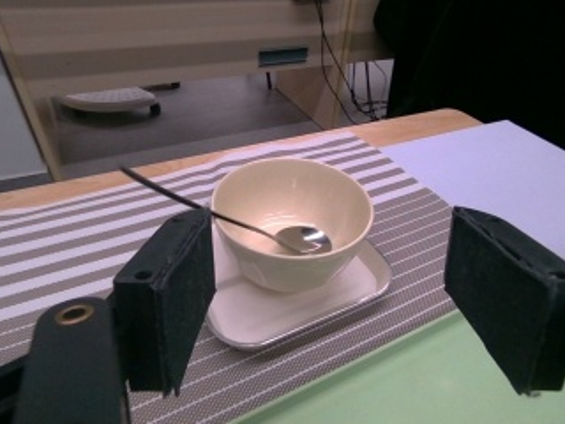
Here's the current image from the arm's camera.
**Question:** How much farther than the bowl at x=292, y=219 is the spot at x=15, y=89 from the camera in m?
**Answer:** 0.805

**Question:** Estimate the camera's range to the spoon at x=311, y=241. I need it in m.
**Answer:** 0.326

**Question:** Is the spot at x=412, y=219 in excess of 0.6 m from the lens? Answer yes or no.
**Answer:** no

